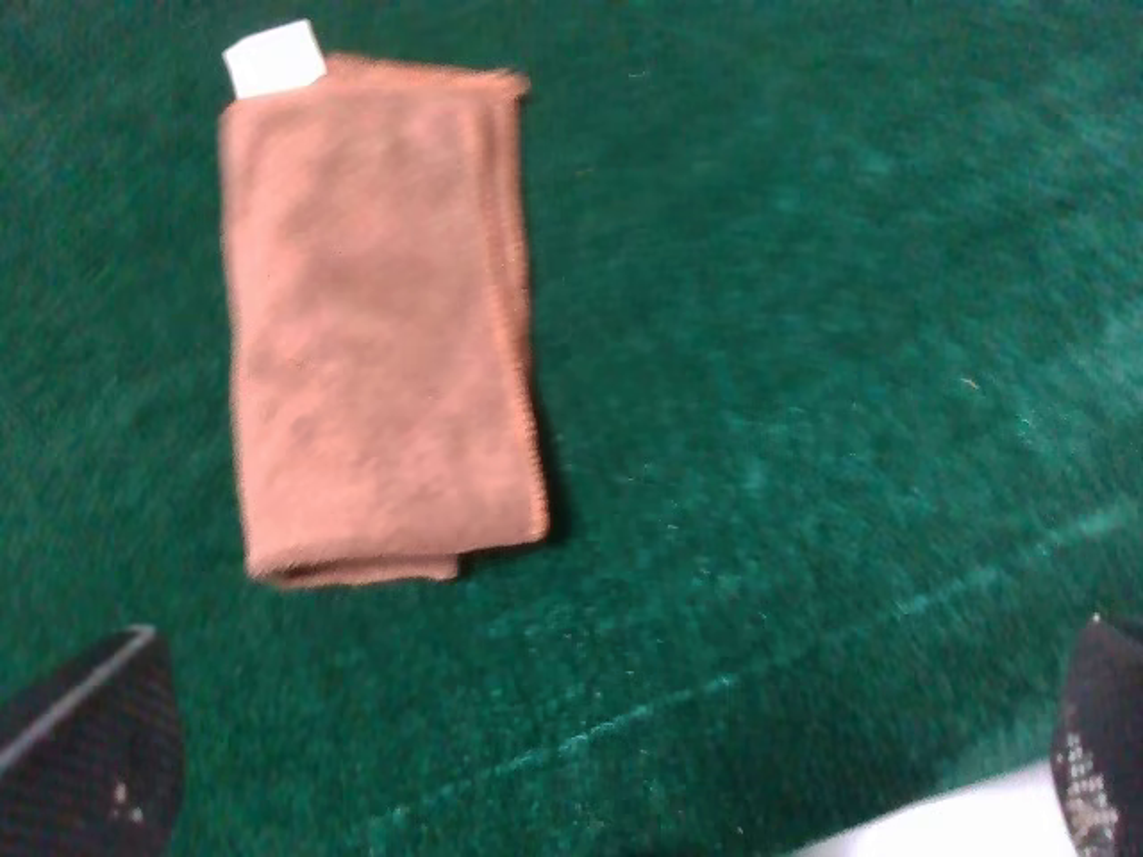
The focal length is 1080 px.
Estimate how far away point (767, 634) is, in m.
0.374
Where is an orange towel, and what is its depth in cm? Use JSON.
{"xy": [375, 322], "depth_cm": 35.4}
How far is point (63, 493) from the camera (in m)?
0.373
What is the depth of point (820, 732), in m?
0.371
